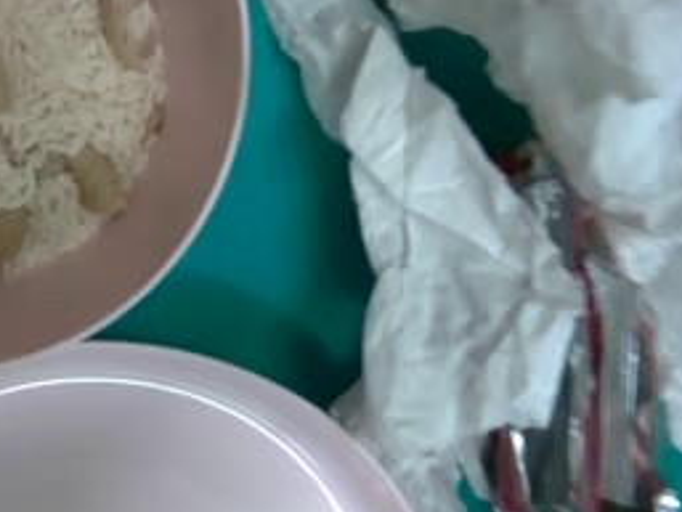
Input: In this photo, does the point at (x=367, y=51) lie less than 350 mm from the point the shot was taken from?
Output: Yes
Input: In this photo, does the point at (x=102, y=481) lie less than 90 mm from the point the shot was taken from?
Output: No
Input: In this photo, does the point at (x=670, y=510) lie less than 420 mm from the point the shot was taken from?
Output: Yes
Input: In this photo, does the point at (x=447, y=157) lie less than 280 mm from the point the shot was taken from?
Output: Yes
